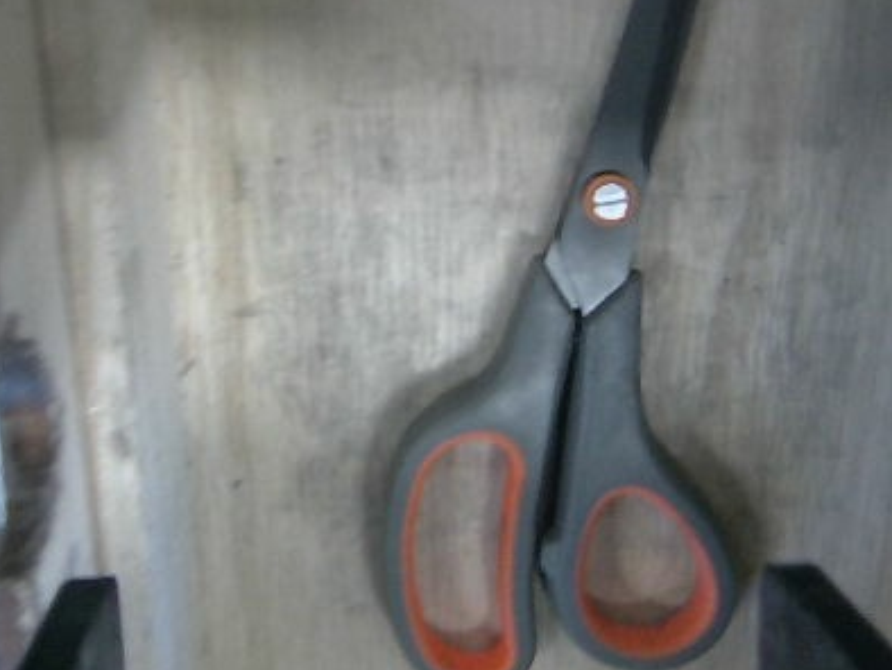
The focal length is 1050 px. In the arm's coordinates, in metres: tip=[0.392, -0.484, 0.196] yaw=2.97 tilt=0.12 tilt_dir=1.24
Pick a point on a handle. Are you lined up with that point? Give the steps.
Handle: pixel (635, 553)
Spot straight below the gripper: (418, 404)
Gap right in the image ≈ 0.048 m
Gap up in the image ≈ -0.037 m
Image right, in the arm's axes = (cos(yaw), sin(yaw)) = (cos(2.97), sin(2.97)) = (-0.985, 0.171)
Image up, in the arm's axes = (-sin(yaw), cos(yaw)) = (-0.171, -0.985)
Move = gap right · image right + gap up · image up = 0.048 · (-0.985, 0.171) + (-0.037) · (-0.171, -0.985) = (-0.041, 0.045) m
Target = tip + move = (0.392, -0.484) + (-0.041, 0.045) = (0.351, -0.439) m
Distance to move = √((-0.041)² + 0.045²) = 0.061 m
Lined up (within 0.02 m)? 0.061 ≥ 0.02, so no
